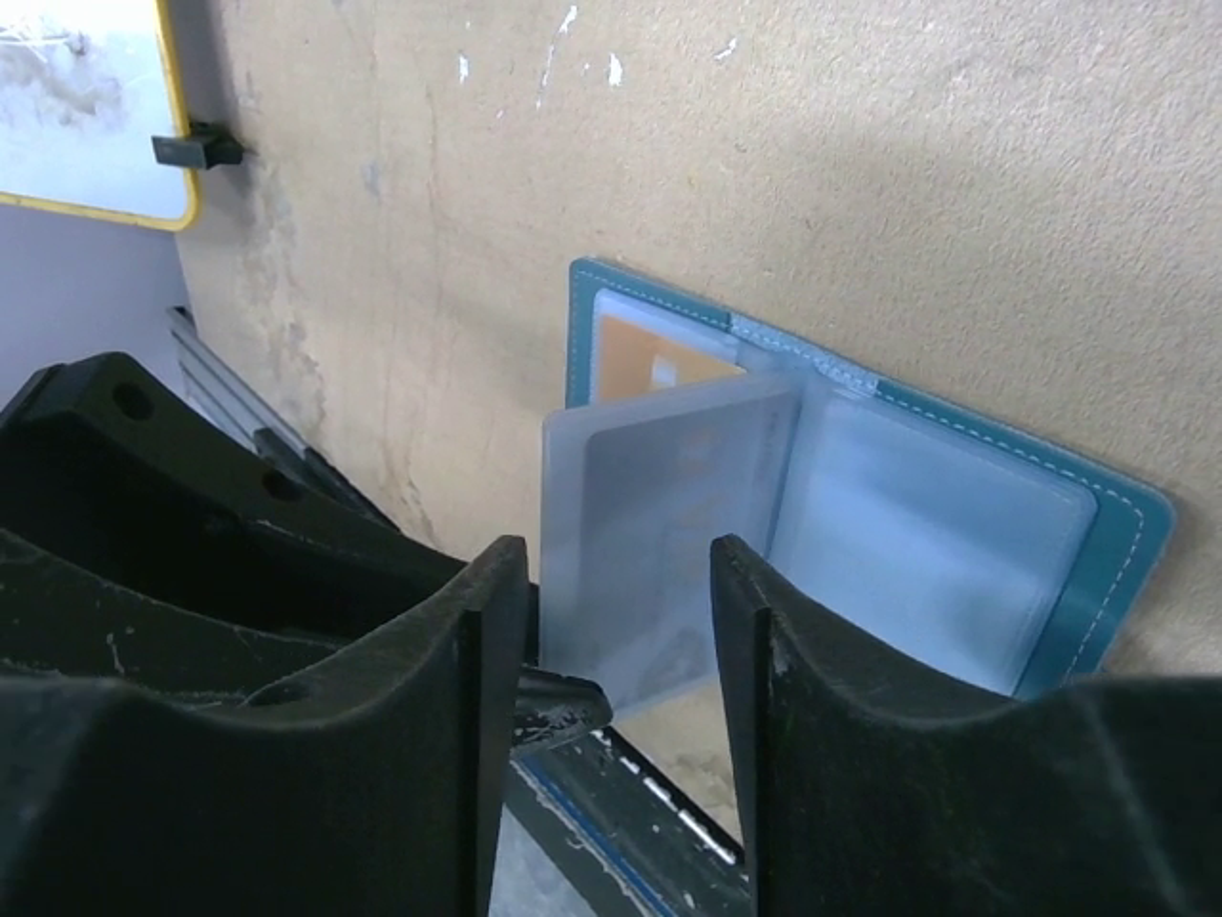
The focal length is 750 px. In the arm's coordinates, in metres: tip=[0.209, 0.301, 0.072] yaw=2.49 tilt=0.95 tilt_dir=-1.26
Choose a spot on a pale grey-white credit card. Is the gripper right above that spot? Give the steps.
Pale grey-white credit card: pixel (688, 478)
Where the gripper would land: (718, 504)
Offset right in the image ≈ -0.003 m
Offset up in the image ≈ 0.008 m
Image right, in the arm's axes = (cos(yaw), sin(yaw)) = (cos(2.49), sin(2.49)) = (-0.795, 0.606)
Image up, in the arm's axes = (-sin(yaw), cos(yaw)) = (-0.606, -0.795)
Move = offset right × image right + offset up × image up = -0.003 × (-0.795, 0.606) + 0.008 × (-0.606, -0.795) = (-0.002, -0.008) m
New position = tip + move = (0.209, 0.301) + (-0.002, -0.008) = (0.207, 0.293) m
Distance to move = √((-0.002)² + (-0.008)²) = 0.008 m
Lined up (within 0.02 m)? 0.008 < 0.02, so yes
